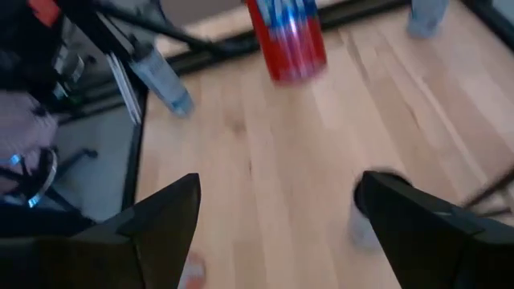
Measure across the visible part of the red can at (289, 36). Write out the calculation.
Actual span ≈ 6.2 cm
Endpoints: (260, 43), (320, 30)
Span in the image = √((320 − 260)² + (43 − 30)²) = 61 px
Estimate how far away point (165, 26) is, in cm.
53.3
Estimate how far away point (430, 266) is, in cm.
7.0
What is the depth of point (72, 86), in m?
0.694
